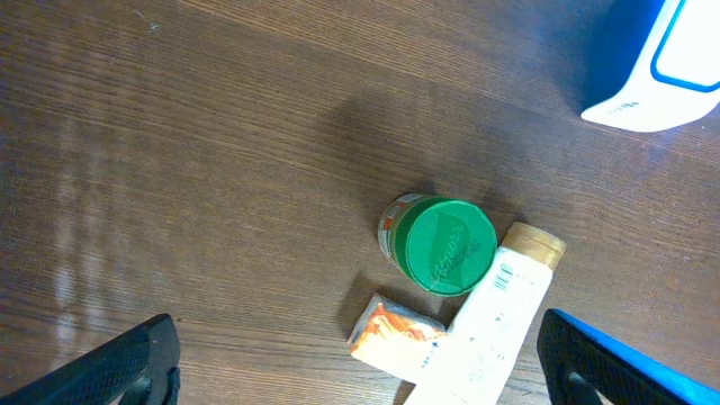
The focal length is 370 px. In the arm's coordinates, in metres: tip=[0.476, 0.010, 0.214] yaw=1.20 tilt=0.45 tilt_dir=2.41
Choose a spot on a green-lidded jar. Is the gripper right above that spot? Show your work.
Green-lidded jar: at (435, 231)
Going straight down, the gripper lands at: (315, 233)
Gap right in the picture ≈ 0.075 m
Gap up in the picture ≈ 0.011 m
Picture right, in the arm's axes = (cos(yaw), sin(yaw)) = (cos(1.20), sin(1.20)) = (0.362, 0.932)
Picture up, in the arm's axes = (-sin(yaw), cos(yaw)) = (-0.932, 0.362)
Move = gap right * picture right + gap up * picture up = 0.075 * (0.362, 0.932) + 0.011 * (-0.932, 0.362) = (0.017, 0.074) m
Target = tip + move = (0.476, 0.010) + (0.017, 0.074) = (0.493, 0.084) m
Distance to move = sqrt(0.017^2 + 0.074^2) = 0.076 m
Lined up (within 0.02 m)? 0.076 >= 0.02, so no
